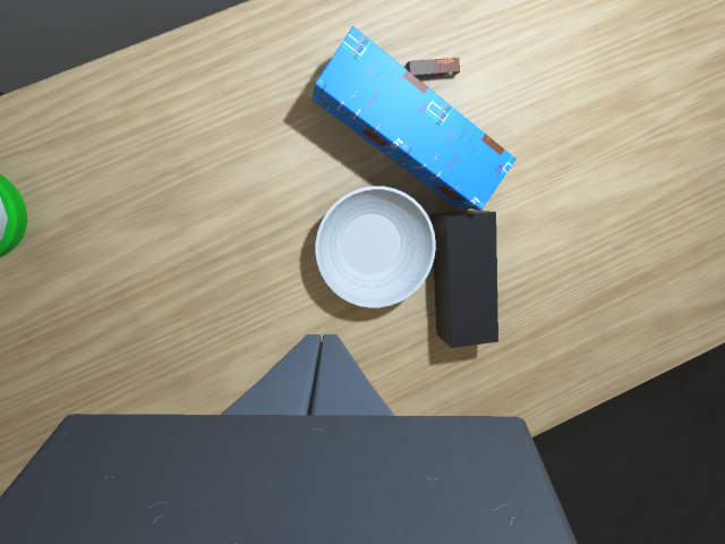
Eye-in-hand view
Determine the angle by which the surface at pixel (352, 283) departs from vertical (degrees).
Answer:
around 42°
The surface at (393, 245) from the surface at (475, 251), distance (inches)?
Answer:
around 3 inches
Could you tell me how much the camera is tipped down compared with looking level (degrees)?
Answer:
around 76°
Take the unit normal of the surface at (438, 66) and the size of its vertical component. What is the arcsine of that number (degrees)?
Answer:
around 90°
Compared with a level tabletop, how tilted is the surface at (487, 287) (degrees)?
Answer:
around 0°
